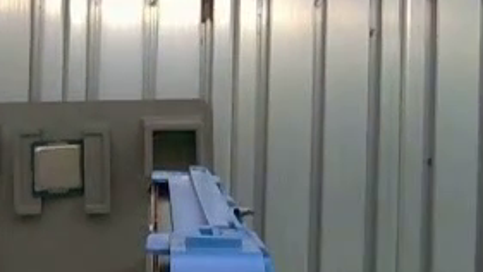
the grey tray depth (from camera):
18.5 in
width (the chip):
1.3 in
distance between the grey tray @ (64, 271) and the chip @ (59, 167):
2.9 in
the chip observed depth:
18.3 in
